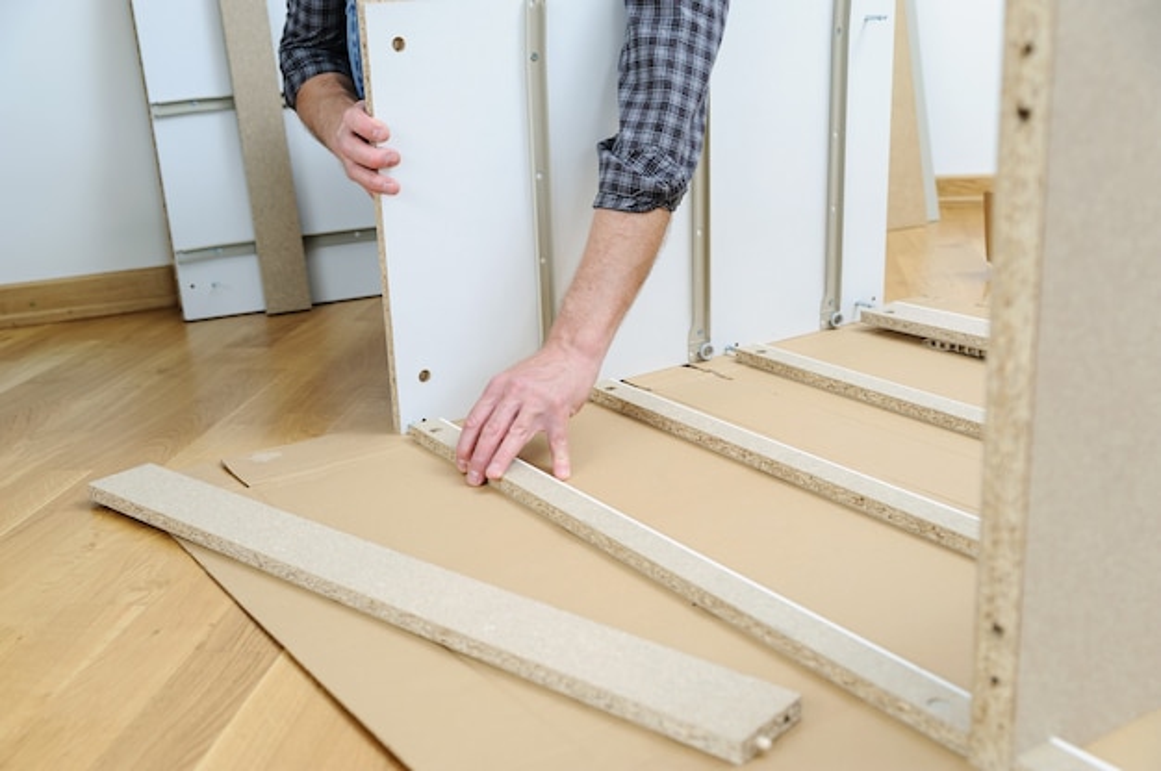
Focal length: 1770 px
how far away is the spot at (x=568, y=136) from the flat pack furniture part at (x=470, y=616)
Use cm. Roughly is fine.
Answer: 69 cm
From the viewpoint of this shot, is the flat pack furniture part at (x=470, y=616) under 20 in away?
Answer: No
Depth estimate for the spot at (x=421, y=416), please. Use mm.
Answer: 1902 mm
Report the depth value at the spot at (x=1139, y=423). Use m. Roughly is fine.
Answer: 1.21 m
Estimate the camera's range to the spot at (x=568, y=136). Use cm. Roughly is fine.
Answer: 193 cm
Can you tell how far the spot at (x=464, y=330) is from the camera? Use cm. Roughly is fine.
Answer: 191 cm
